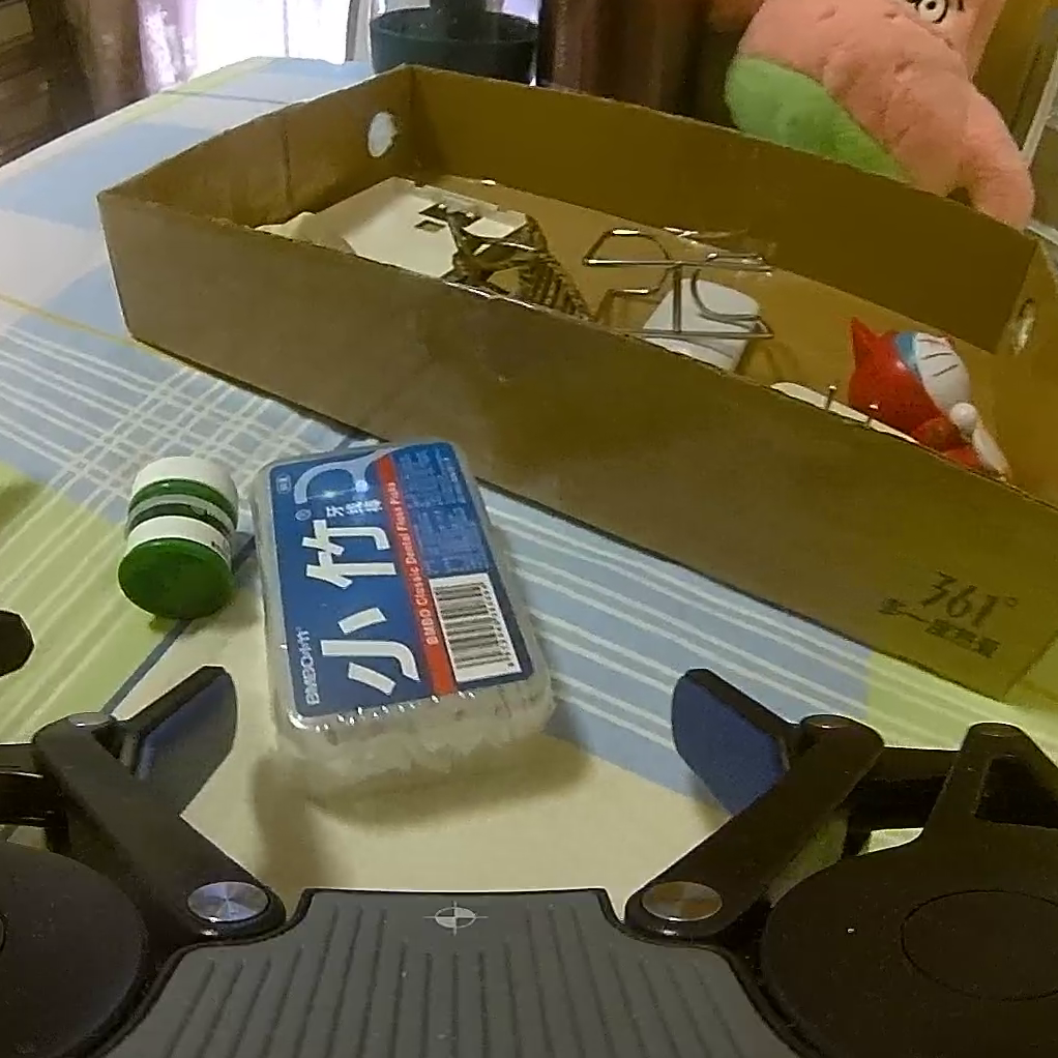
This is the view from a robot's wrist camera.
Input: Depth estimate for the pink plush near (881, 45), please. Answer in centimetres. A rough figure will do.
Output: 32
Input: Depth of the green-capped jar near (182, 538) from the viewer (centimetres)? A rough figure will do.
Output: 18
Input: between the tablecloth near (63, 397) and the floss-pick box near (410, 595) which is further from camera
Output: tablecloth
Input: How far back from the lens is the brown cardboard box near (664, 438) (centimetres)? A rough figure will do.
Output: 19
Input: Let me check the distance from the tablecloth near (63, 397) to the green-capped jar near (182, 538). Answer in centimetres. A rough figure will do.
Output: 12
